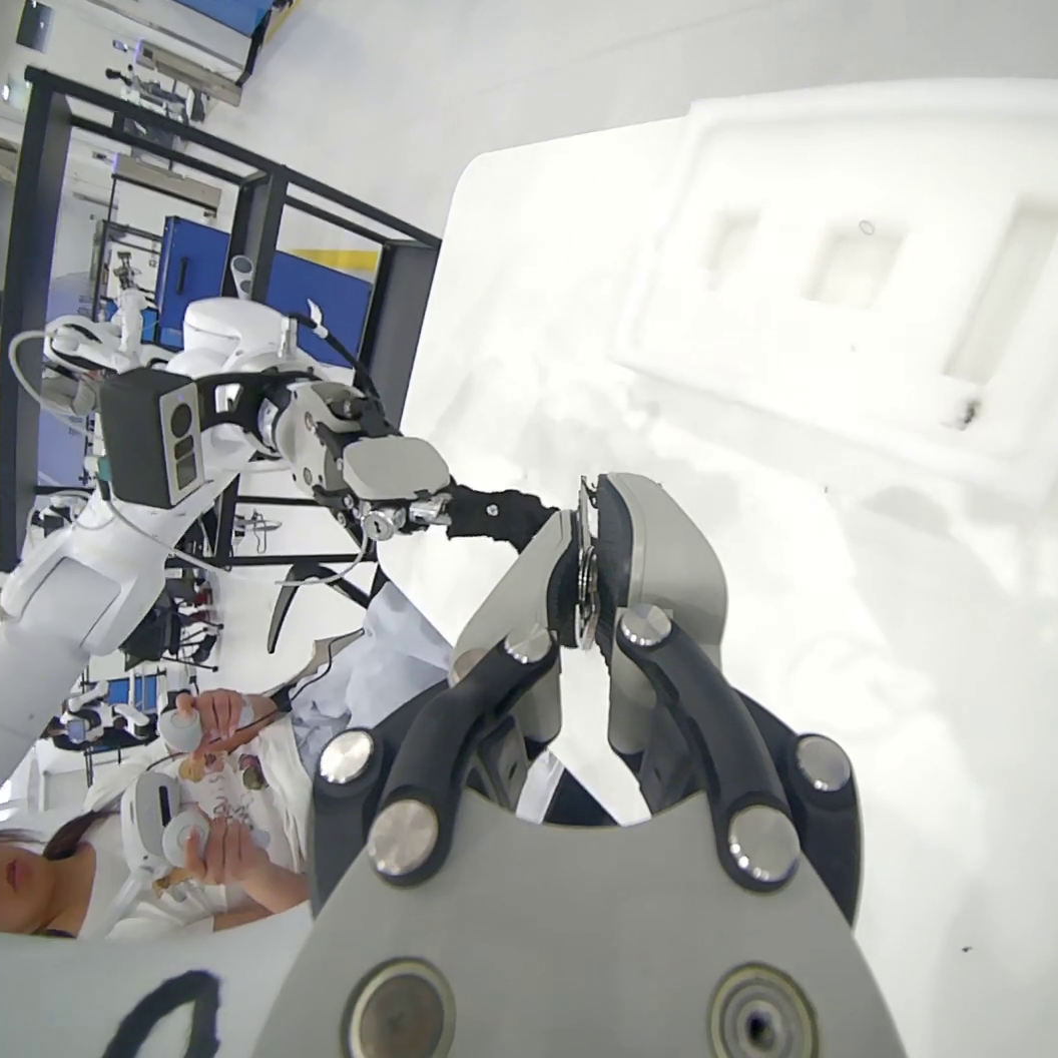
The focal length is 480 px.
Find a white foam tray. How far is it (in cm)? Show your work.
Pixel: (878, 266)
Edge pixels: (842, 436), (962, 82)
Size in pixels = sqrt((962 - 842)**2 + (436 - 82)**2) = 374 px
Actual size ~ 21.3 cm
Depth = focal length * actual size / size in pixels = 480 * 21.3 / 374 = 27.3 cm
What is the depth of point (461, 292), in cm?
62.1
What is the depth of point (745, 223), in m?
0.333
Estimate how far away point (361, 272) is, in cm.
219.4
